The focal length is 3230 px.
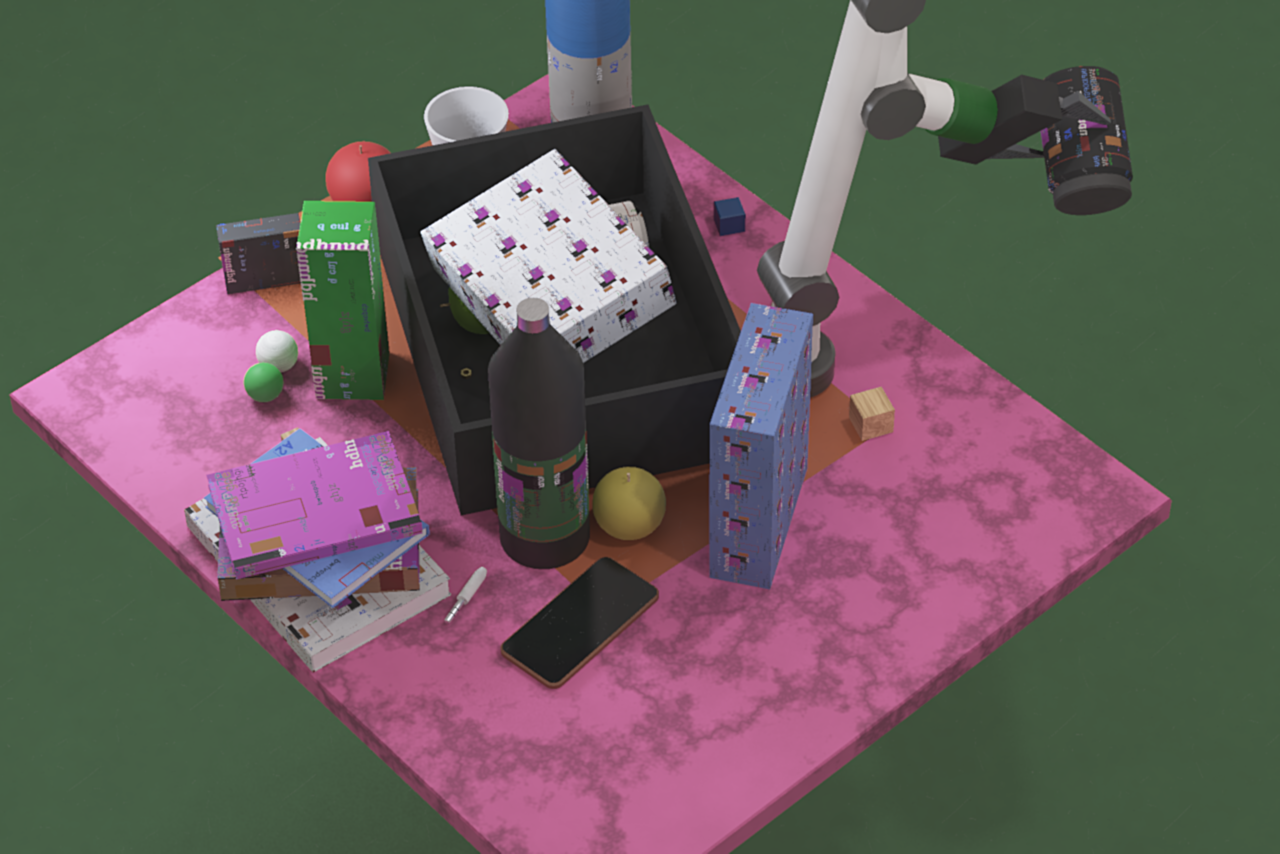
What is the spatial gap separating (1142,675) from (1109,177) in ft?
3.53

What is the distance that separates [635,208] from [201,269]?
136.9 centimetres

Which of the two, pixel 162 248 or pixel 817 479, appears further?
pixel 162 248

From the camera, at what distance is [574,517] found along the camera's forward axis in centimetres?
306.5

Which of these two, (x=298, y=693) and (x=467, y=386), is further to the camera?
(x=298, y=693)

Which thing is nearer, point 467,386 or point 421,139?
point 467,386

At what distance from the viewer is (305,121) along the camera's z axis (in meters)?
4.76

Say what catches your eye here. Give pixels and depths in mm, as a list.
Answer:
- box [344, 299]: 3151 mm
- block [871, 413]: 3189 mm

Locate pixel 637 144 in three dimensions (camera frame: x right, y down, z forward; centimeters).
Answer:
(-0.3, -29.8, 340.0)

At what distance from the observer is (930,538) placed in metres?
3.12

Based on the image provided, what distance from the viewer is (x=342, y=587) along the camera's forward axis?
3.00 metres

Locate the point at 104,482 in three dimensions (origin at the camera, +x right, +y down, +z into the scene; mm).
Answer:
(-529, 55, 3187)

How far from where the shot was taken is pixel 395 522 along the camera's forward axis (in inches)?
119.30

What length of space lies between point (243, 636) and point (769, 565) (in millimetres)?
1229

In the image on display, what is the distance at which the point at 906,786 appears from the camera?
393.0 centimetres

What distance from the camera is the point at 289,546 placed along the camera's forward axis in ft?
9.88

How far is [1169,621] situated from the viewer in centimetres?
410.0

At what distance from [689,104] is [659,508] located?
1.77 meters
